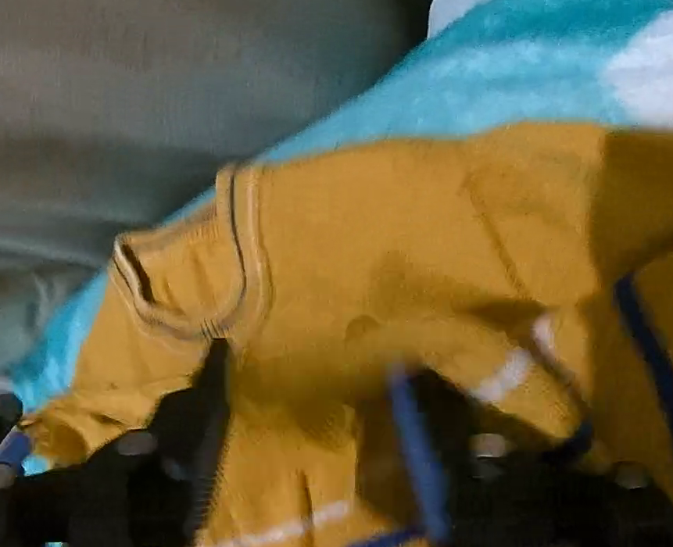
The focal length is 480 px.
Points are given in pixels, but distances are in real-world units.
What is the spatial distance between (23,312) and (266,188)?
40.3 cm

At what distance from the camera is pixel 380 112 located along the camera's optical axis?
0.152 metres

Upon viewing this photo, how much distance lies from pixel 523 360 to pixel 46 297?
475 mm

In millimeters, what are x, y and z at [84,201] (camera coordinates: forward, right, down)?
(259, -152, -41)

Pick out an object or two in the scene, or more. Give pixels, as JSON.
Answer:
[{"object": "mustard striped sweater", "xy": [435, 251]}]

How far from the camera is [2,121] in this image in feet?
0.532

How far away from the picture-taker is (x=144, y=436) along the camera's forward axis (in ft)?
0.263

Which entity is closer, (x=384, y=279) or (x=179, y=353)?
(x=384, y=279)

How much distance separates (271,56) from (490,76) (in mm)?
95

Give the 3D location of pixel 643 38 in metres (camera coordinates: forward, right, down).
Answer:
(0.087, 0.074, -0.053)

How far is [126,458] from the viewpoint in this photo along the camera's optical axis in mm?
74

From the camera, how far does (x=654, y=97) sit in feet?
0.284

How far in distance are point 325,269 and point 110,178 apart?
16.4 centimetres

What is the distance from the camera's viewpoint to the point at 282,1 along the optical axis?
0.492 ft

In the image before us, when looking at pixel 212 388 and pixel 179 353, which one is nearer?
pixel 212 388

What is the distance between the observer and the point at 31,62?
0.136 metres

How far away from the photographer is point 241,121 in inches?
8.53

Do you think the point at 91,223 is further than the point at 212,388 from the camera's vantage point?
Yes
